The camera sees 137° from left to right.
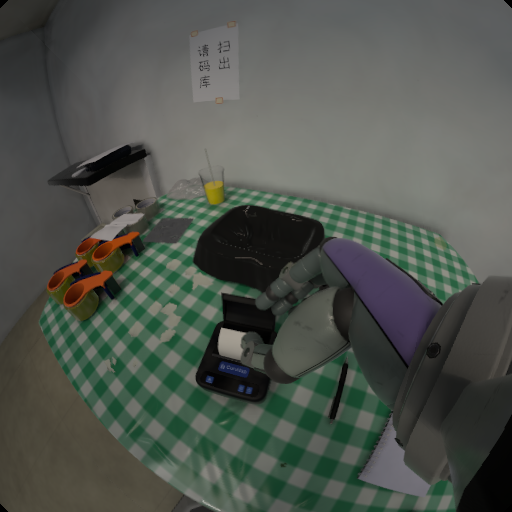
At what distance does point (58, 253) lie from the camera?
62.80 inches

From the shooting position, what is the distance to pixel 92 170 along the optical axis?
74.0 cm

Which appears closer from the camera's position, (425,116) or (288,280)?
(288,280)

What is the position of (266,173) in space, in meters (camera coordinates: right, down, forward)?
(0.039, -0.309, 0.763)

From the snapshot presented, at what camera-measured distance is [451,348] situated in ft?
0.100

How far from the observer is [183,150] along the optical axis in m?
0.850

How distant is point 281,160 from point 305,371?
28.80 inches

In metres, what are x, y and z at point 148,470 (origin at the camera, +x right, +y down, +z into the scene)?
(-0.520, 1.037, 0.564)

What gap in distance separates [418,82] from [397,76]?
6.3 centimetres

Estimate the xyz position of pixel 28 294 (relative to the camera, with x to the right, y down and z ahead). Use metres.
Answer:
(-2.341, 0.396, 1.284)

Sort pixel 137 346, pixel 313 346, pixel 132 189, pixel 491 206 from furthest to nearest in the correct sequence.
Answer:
pixel 132 189
pixel 491 206
pixel 137 346
pixel 313 346

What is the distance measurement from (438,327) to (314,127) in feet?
2.280

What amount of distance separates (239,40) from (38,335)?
93.98 inches

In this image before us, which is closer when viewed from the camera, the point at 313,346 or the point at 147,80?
the point at 313,346

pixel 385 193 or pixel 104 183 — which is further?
pixel 104 183

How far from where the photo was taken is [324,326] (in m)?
0.076

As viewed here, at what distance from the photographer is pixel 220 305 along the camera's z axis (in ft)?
1.412

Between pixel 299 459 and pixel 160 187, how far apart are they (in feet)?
4.127

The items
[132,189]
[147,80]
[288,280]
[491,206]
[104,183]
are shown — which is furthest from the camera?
[104,183]

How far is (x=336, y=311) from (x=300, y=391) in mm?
294

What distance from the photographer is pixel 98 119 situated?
92.3 cm

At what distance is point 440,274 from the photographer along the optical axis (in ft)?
1.416

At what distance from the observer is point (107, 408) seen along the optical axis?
255 millimetres
